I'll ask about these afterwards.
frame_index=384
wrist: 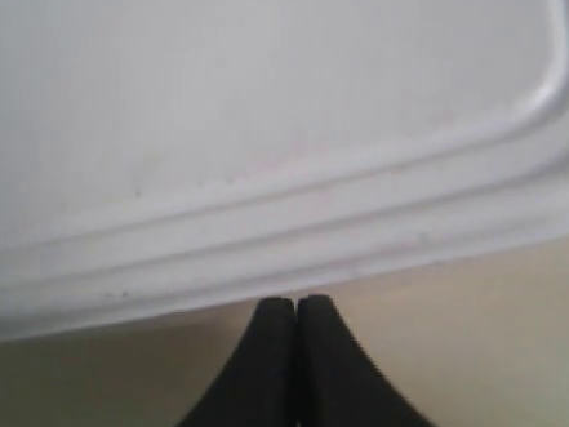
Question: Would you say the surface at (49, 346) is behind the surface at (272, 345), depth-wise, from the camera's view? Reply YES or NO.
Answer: YES

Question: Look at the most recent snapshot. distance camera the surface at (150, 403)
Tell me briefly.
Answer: It's about 6.4 inches away.

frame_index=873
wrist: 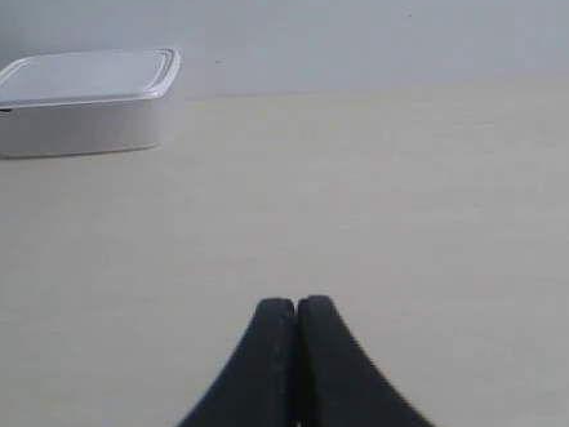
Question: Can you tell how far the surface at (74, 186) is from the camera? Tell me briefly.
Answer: Roughly 22.6 inches.

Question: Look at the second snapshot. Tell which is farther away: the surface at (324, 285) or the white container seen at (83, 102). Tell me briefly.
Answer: The white container seen at (83, 102) is farther.

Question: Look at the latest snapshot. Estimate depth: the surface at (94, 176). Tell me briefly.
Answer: Looks like 23.1 inches.

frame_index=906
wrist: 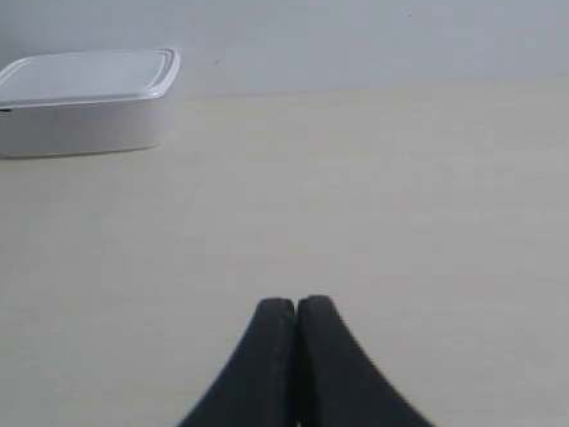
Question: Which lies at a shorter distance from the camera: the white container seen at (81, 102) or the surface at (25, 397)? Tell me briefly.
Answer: The surface at (25, 397) is closer to the camera.

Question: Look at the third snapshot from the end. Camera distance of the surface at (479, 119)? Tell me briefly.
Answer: 5.9 inches from the camera.

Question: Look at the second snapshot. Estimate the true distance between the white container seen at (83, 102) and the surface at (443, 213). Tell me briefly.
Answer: Around 13.4 inches.

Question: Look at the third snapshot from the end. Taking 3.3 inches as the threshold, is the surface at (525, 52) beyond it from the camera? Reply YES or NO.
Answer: YES

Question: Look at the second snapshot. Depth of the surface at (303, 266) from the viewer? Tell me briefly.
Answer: 17.7 inches, roughly.

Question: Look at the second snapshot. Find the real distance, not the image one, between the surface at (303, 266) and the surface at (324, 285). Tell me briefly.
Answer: I get 1.0 inches.

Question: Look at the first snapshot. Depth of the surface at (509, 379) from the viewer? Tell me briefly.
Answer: Maybe 5.4 inches.

